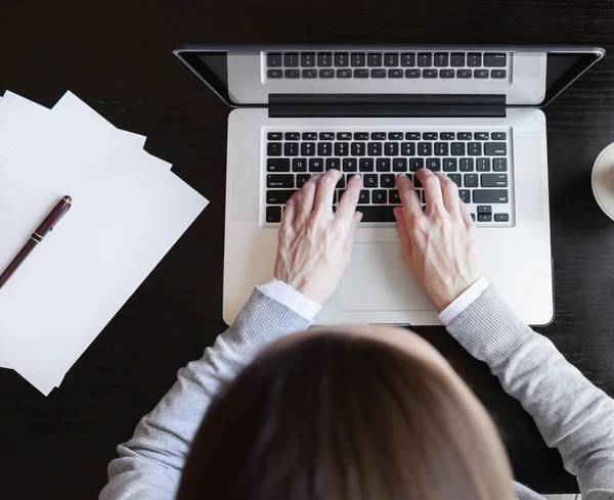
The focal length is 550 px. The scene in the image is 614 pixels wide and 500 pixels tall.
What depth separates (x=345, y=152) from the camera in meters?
0.72

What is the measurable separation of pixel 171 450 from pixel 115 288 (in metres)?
0.22

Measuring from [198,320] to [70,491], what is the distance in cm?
27

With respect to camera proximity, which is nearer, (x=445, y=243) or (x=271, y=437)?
(x=271, y=437)

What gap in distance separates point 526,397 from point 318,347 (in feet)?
1.15

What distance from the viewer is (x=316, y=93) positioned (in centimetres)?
70

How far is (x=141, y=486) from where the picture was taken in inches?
24.5

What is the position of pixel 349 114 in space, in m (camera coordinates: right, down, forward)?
(0.06, -0.18, 0.72)

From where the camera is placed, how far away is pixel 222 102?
0.75 m

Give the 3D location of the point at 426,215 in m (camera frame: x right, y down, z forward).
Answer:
(0.15, -0.04, 0.70)

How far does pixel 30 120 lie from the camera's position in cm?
75

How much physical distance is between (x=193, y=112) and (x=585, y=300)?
56 cm

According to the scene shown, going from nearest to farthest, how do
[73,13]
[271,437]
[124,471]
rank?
[271,437] < [124,471] < [73,13]

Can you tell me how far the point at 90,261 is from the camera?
72 cm

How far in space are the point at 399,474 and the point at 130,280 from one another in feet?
1.56

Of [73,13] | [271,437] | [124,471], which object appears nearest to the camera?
[271,437]

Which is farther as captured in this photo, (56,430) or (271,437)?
(56,430)

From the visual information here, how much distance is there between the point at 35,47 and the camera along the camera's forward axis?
0.76 m

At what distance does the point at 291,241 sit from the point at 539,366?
0.33 metres

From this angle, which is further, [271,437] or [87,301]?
[87,301]

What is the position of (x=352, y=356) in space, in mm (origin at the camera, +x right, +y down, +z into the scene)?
(34, 79, 411)

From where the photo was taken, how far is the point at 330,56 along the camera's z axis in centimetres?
63

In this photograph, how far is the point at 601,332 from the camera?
27.1 inches
